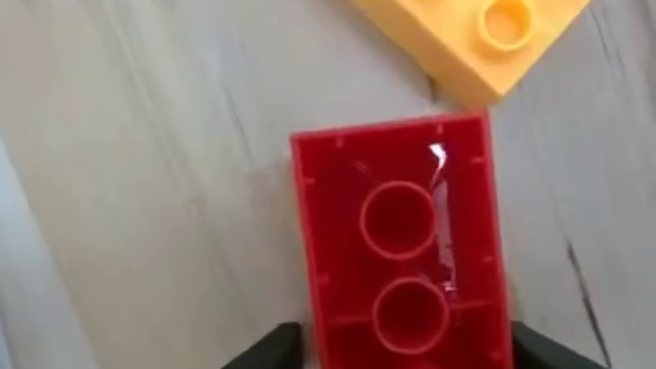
- A graduated filter darkens the photo progressively toward its bottom edge. Which of the red block located at (x=410, y=306) or the yellow brick located at (x=488, y=7) gets darkened more?
- the red block
- If a printed copy of the photo were rotated by 180 degrees once, where would the yellow brick located at (x=488, y=7) be, right or left?
- left
- If you crop this photo from the bottom edge upward, is the yellow brick located at (x=488, y=7) the last of the two to be cut away, compared with the red block located at (x=410, y=306)?
- yes
